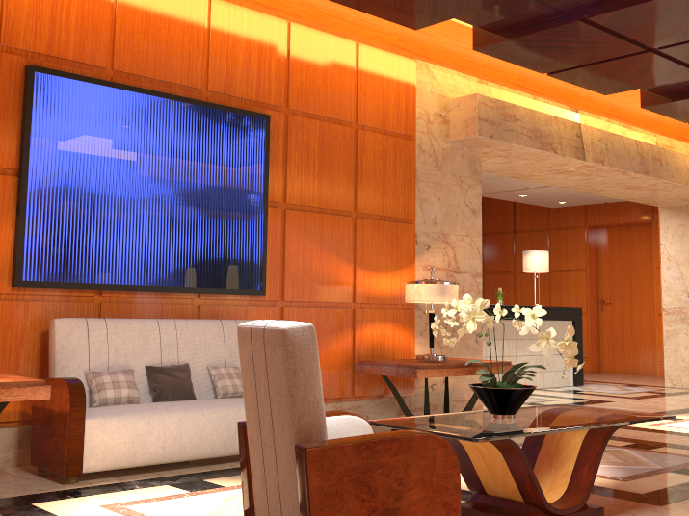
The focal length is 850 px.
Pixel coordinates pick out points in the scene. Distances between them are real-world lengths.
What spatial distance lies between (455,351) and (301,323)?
226 inches

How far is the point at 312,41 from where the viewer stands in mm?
7263

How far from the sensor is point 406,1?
618 centimetres

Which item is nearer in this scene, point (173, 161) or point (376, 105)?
point (173, 161)

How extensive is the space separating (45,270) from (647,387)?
32.0 feet

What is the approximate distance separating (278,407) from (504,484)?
1678mm

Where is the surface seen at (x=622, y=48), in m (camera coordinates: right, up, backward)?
(2.37, 1.79, -7.21)

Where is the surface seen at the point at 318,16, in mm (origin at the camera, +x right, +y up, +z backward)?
(-227, 2110, -7356)

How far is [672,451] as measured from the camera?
6.57m

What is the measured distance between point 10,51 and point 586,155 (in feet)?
21.0

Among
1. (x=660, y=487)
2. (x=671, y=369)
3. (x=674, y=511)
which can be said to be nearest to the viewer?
(x=674, y=511)

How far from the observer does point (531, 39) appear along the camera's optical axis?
7.01m

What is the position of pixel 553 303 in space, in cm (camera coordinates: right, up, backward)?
(395, -86, -1624)

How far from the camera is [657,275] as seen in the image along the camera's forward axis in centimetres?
1474

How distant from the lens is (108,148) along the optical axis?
19.3 feet

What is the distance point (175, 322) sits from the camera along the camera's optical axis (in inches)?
235

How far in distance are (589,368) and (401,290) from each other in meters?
8.86

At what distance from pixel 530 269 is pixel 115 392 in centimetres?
833

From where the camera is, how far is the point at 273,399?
2.97 m

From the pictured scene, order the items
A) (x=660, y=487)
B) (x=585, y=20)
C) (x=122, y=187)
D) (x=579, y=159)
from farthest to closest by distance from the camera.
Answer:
(x=579, y=159), (x=585, y=20), (x=122, y=187), (x=660, y=487)

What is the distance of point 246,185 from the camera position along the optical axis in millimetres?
6665

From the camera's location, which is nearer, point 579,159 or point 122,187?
point 122,187

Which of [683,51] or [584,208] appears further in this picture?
[584,208]
